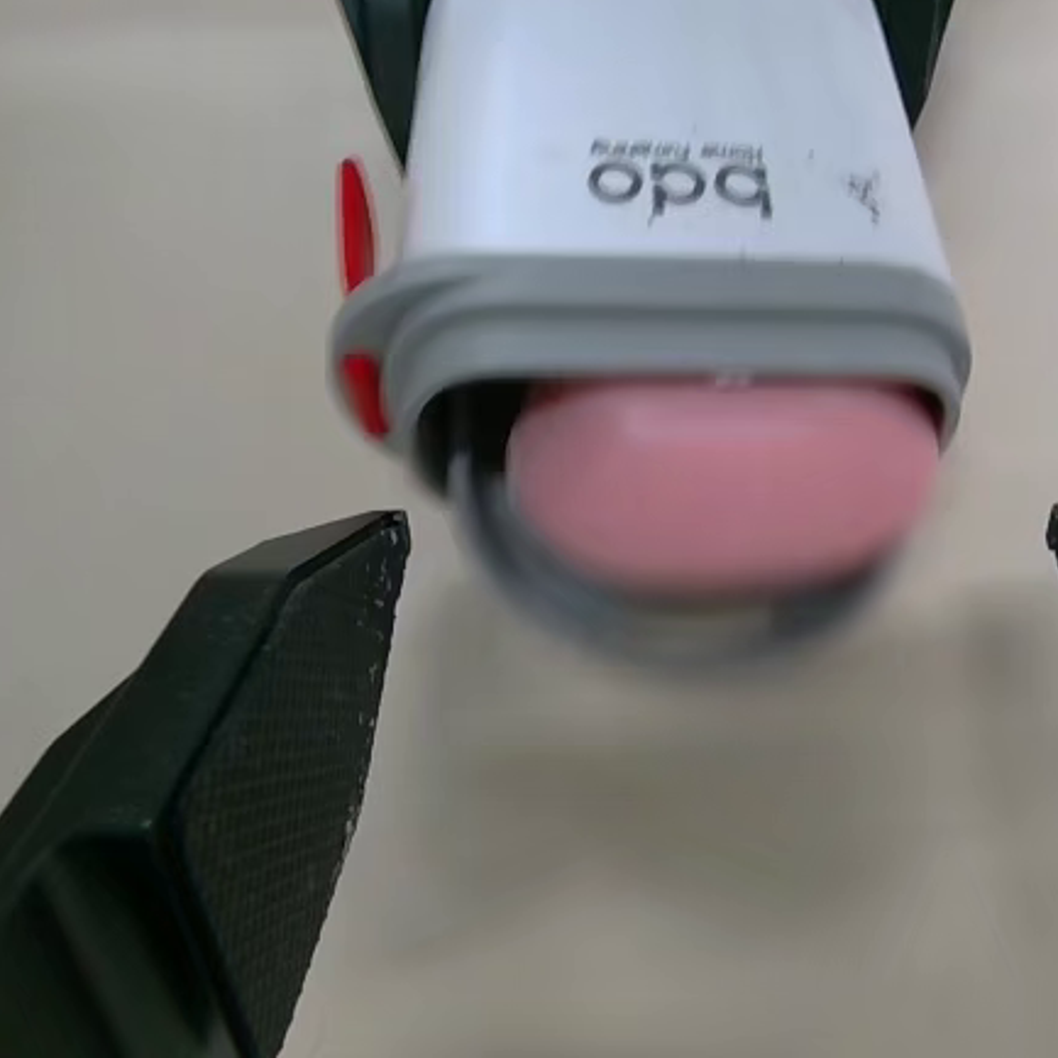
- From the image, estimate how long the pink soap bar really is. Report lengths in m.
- ~0.044 m
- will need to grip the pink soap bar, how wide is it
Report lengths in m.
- ~0.020 m
